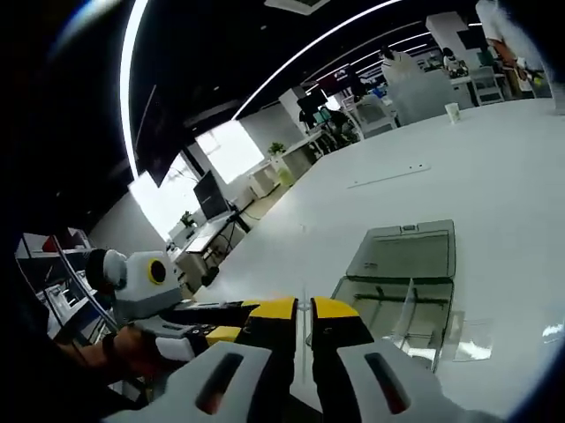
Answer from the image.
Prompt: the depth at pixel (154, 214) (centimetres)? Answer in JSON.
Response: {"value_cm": 341.8}

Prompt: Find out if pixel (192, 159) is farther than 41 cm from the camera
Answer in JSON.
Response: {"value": true}

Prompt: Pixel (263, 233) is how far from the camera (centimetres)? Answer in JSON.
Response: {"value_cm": 74.3}

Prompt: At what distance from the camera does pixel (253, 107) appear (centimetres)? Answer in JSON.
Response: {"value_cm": 520.9}

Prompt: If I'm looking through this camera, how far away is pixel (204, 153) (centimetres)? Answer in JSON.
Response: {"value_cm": 447.0}

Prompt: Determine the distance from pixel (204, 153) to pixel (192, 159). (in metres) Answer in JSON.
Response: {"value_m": 4.312}

